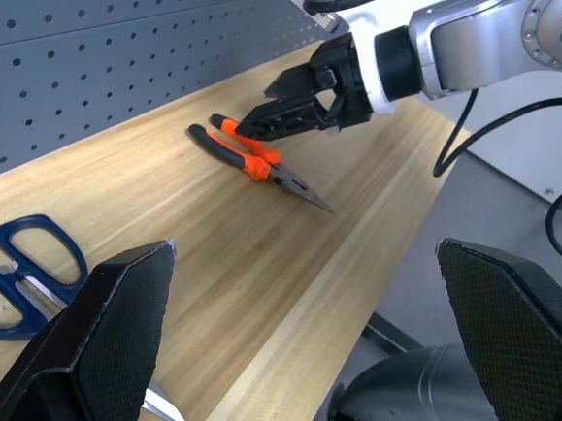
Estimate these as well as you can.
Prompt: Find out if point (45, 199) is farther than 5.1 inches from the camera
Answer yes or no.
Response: yes

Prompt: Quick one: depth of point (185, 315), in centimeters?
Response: 27.2 centimeters

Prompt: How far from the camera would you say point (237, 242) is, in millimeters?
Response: 327 millimeters

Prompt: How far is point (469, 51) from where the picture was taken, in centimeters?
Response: 24.4 centimeters

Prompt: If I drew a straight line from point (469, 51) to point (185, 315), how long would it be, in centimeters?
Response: 25.9 centimeters

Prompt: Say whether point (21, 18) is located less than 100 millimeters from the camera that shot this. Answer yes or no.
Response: no

